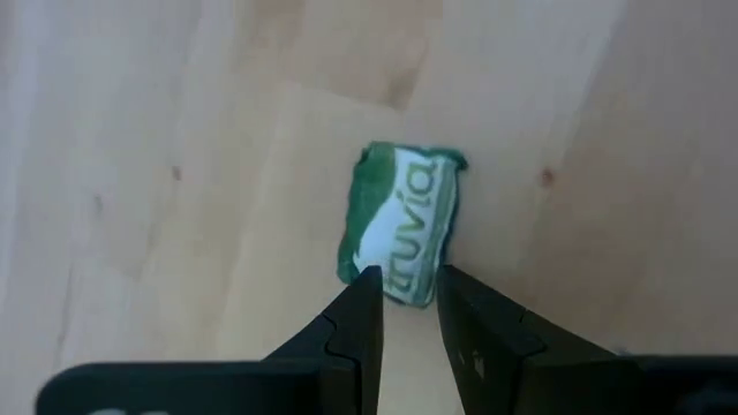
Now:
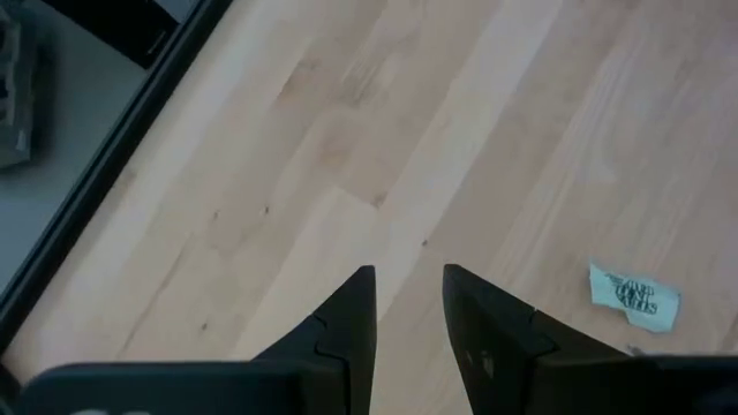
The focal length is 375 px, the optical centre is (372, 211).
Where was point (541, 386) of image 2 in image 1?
on the gripper
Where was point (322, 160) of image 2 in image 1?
[248, 30]
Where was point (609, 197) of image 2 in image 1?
out of view
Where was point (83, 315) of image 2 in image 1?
out of view
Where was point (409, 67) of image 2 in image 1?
out of view
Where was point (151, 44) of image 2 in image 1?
out of view
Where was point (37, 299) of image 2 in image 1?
out of view
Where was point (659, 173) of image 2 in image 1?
out of view
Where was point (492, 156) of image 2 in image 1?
out of view
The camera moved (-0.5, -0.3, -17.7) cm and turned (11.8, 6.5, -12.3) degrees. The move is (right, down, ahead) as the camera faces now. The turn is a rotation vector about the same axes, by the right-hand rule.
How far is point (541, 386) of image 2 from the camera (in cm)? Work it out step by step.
In image 1: it moves with the camera, so can't triangulate
Depth by eye ~ 5.6 cm
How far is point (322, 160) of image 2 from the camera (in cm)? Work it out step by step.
In image 1: (248, 30)
Lens distortion: small
Corrected for the turn = (248, 30) rotated by (-11.8, -6.5, 12.3) degrees = (244, 87)
Shift in x = 244 - 322 = -78 px
Pixels from centre = 244 - 372 = -128 px
Depth = (focal length * move right - pixels from centre * move ahead) / shift = (375 * (-0.5) - (-128) * (-17.7)) / (-78) = (-187.5 - 2265.6) / (-78) = -2453.1 / (-78) = 31.4 cm
